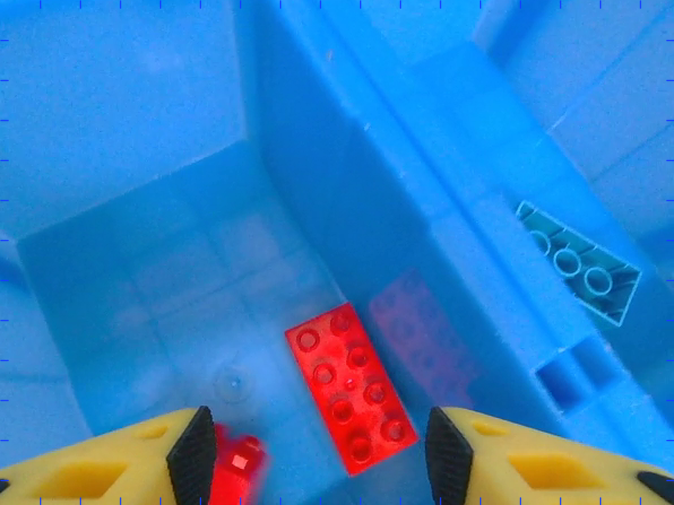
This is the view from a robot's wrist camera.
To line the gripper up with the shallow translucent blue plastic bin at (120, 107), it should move 77 mm left and 53 mm up.
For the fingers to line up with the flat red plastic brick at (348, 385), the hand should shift 13 mm right.
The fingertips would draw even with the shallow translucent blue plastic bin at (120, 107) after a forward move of 112 mm.
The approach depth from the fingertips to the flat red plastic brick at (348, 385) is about 75 mm.
